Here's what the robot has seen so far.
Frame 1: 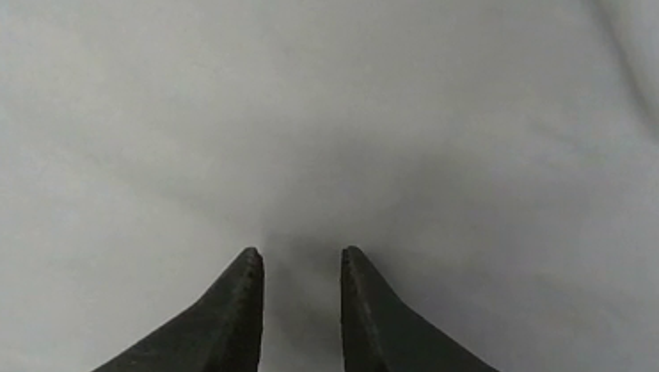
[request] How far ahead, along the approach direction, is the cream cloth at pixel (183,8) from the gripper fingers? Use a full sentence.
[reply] The forward distance from the fingertips along the gripper's pointing direction to the cream cloth at pixel (183,8) is 0.039 meters.
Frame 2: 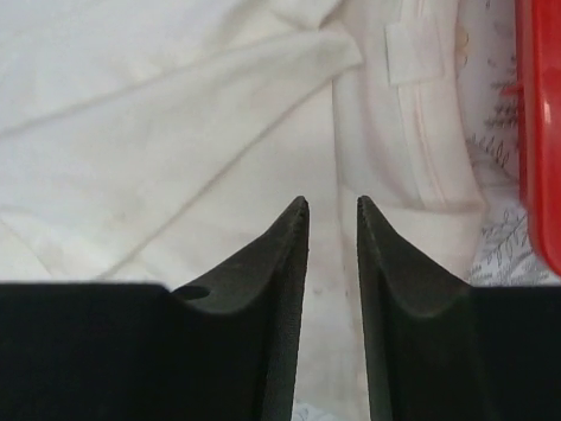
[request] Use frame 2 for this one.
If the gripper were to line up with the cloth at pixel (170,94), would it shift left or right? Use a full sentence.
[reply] To reach the cloth at pixel (170,94), the hand has to go left.
